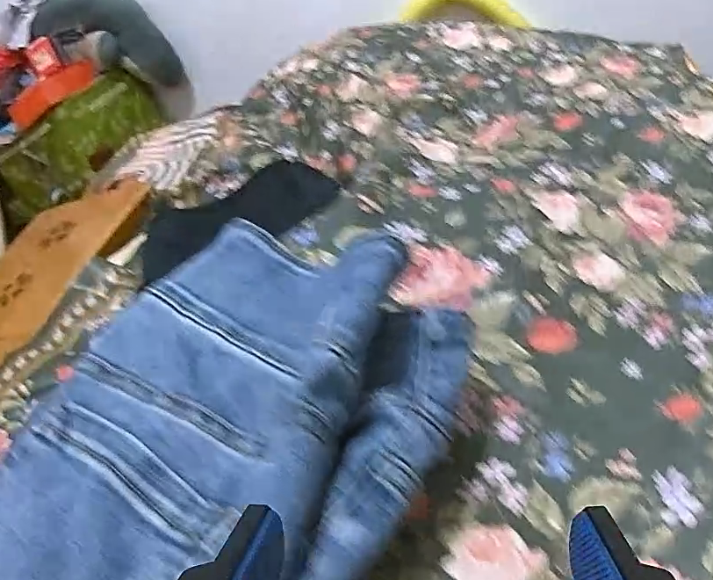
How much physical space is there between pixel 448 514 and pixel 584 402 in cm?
9.7

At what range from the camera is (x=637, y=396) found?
249 millimetres

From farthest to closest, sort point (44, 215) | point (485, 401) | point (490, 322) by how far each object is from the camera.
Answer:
point (44, 215), point (490, 322), point (485, 401)

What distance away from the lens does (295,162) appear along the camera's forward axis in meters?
0.620

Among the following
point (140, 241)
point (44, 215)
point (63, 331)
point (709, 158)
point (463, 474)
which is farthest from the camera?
point (44, 215)

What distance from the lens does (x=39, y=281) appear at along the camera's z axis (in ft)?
2.360

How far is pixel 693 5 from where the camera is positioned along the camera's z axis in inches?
42.73

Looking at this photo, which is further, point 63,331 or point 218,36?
point 218,36

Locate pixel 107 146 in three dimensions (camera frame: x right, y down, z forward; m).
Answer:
(-0.760, -0.459, 1.495)

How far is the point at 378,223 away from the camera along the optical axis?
36.9 cm

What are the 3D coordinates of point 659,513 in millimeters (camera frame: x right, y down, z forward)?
(134, 96, 197)

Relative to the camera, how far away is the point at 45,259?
77.2 cm

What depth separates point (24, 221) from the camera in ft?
5.274

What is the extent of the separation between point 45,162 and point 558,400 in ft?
5.380

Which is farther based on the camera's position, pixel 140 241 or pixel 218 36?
pixel 218 36

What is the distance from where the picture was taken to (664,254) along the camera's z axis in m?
0.315

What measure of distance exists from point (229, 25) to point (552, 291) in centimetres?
153.3

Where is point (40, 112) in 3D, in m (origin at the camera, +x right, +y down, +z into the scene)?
(-0.908, -0.540, 1.311)

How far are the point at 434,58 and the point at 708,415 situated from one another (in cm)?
56.0

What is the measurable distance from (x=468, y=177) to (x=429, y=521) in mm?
291

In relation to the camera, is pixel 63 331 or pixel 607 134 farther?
pixel 63 331

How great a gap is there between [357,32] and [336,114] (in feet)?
0.650

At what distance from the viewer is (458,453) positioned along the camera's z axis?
249 mm
